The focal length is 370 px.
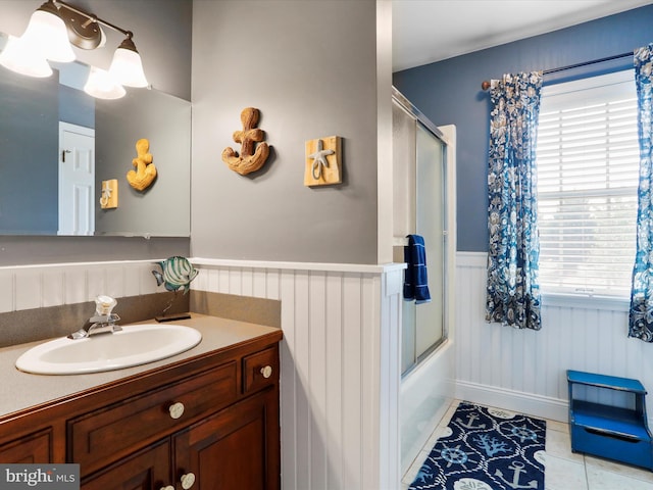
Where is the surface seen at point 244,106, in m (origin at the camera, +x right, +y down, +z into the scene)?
(-0.35, -0.60, 1.58)

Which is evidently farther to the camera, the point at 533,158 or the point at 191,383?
the point at 533,158

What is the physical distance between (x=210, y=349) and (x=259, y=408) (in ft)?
1.17

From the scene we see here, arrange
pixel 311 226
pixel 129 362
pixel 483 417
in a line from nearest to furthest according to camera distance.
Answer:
pixel 129 362 < pixel 311 226 < pixel 483 417

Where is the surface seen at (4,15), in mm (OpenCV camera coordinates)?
(-1078, -767, 1223)

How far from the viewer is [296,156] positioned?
1434mm

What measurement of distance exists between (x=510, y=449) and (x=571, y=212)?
1.48 metres

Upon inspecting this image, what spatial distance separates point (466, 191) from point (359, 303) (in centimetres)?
172

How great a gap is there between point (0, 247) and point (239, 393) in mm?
926

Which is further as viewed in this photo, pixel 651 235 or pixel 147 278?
pixel 651 235

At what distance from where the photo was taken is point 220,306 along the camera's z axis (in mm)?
1642

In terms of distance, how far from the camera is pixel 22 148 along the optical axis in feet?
4.09

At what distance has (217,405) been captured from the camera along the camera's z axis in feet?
3.86

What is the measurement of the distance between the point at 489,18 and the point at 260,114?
173 centimetres

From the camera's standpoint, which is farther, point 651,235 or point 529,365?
point 529,365

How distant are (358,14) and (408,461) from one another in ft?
6.61

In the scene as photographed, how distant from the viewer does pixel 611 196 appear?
2.22 metres

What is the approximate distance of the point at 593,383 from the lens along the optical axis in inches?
82.3

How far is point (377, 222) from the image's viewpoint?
127 centimetres

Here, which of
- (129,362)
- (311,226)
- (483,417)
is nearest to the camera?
(129,362)

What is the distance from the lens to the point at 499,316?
2.46m

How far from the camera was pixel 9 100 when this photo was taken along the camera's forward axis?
1.21 meters

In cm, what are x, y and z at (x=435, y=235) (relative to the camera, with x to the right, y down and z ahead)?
(71, -6, 240)
